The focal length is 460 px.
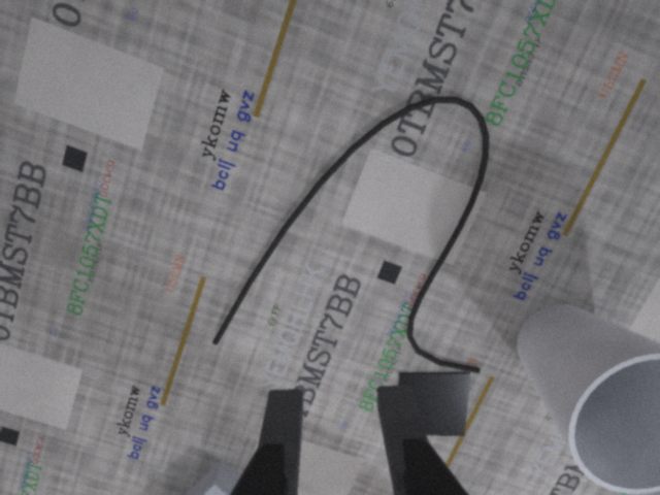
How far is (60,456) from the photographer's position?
36.3cm

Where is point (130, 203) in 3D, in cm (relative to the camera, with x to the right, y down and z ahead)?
(-13.6, -3.0, 31.5)

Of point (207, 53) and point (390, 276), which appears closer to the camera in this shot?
point (207, 53)

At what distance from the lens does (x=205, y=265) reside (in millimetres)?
326

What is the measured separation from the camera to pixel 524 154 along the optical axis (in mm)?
308

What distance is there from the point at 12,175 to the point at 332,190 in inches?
8.43

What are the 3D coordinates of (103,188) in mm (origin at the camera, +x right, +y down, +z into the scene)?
(-153, -40, 312)

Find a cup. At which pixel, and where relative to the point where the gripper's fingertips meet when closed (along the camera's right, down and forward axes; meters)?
(614,409), offset (0.183, 0.062, 0.166)

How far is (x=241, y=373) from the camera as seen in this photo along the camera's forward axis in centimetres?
34.7

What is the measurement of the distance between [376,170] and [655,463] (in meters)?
0.238

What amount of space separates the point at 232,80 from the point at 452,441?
31.0cm

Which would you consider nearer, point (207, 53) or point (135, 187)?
point (207, 53)

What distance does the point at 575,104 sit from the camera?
30.1 cm

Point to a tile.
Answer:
(440,400)

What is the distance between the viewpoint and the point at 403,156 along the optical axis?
30.8cm

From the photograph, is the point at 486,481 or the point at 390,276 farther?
the point at 486,481

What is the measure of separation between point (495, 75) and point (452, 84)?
28 millimetres

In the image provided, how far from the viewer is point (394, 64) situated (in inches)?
11.57

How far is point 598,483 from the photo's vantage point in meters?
0.252
